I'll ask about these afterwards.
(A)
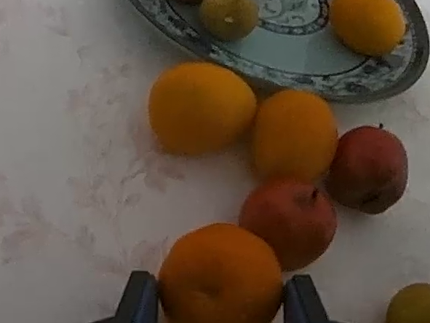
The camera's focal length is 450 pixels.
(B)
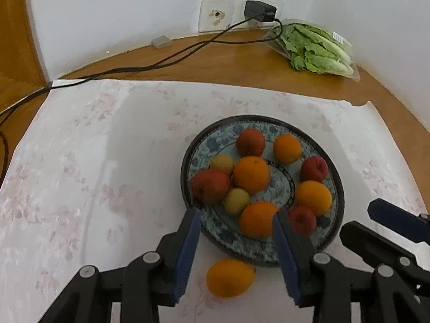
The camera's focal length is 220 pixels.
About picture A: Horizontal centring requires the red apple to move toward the left.
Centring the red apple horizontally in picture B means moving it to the left.
